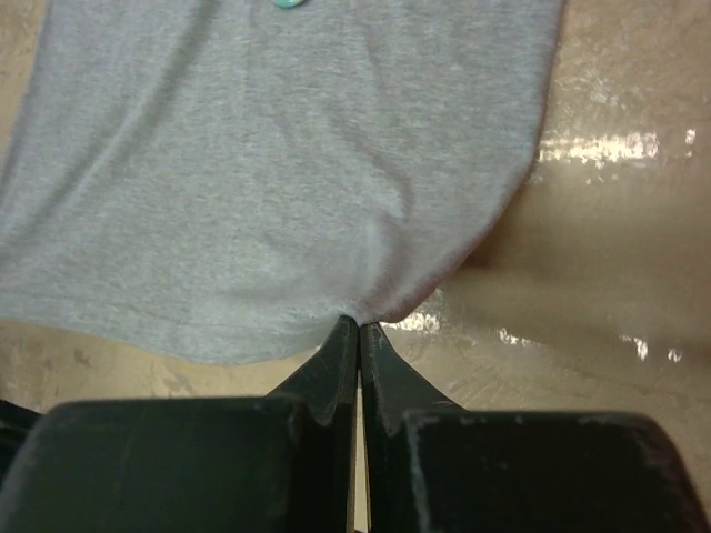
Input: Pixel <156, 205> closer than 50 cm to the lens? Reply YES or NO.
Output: YES.
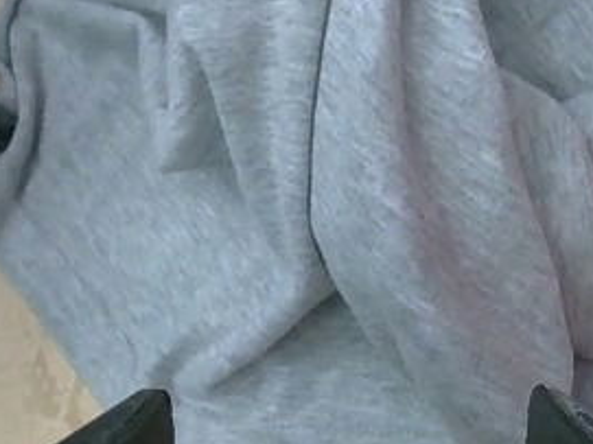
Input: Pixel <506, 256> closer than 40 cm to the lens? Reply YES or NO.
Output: YES.
